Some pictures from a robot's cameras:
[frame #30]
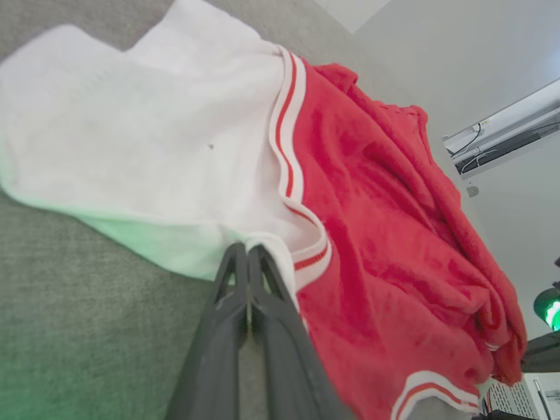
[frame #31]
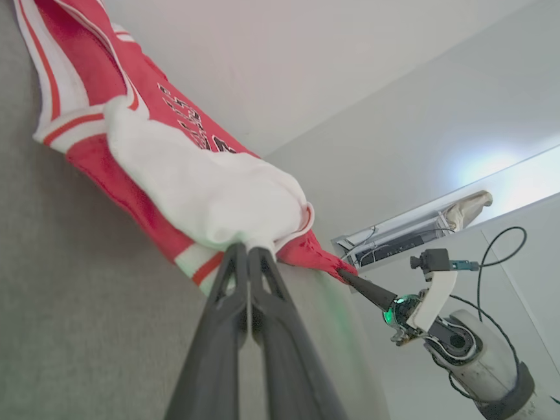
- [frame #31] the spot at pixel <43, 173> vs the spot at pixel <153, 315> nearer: the spot at pixel <43, 173>
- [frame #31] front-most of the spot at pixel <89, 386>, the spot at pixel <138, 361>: the spot at pixel <89, 386>
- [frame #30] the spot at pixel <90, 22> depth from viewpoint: 12.4 cm
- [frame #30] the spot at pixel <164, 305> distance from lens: 10.5 cm
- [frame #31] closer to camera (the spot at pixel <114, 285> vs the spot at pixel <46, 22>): the spot at pixel <114, 285>
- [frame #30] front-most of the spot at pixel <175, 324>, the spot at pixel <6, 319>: the spot at pixel <6, 319>
